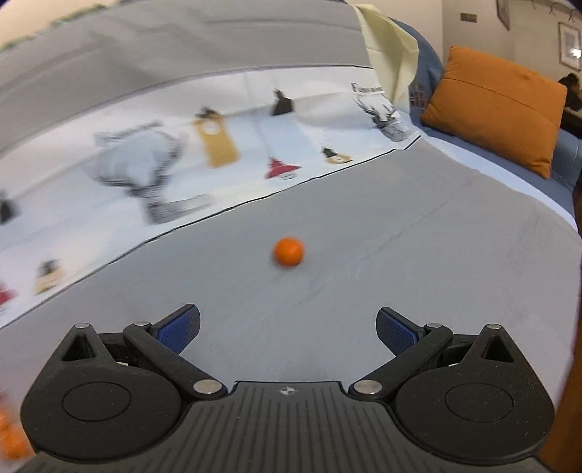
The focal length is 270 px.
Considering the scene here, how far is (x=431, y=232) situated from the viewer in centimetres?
35.1

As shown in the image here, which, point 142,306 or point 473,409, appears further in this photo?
point 142,306

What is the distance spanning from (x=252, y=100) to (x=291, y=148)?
0.133 m

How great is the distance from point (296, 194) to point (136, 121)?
0.319 meters

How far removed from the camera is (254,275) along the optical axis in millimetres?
306

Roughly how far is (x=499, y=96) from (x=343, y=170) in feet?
2.330

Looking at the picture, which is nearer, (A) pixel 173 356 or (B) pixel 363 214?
(A) pixel 173 356

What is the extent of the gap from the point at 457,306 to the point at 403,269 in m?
0.079

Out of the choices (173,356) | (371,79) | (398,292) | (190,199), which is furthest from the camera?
(371,79)

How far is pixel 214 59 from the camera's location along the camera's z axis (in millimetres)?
429

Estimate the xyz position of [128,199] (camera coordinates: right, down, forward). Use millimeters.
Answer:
(-277, -77, 408)

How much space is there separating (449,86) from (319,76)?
0.573 m

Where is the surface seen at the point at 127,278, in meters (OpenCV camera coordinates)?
(-0.211, 0.045, 0.307)

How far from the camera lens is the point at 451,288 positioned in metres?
0.265

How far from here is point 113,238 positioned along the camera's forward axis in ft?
1.214

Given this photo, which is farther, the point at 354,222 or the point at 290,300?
the point at 354,222

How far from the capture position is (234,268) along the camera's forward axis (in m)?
0.315

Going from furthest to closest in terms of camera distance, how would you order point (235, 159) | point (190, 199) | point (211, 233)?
point (235, 159)
point (190, 199)
point (211, 233)

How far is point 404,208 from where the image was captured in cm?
40.4

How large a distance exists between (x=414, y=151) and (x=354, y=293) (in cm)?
49.8

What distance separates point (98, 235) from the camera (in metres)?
0.367

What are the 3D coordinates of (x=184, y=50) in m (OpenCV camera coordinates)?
(-0.198, -0.368, 0.391)

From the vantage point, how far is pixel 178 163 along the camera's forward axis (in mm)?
445
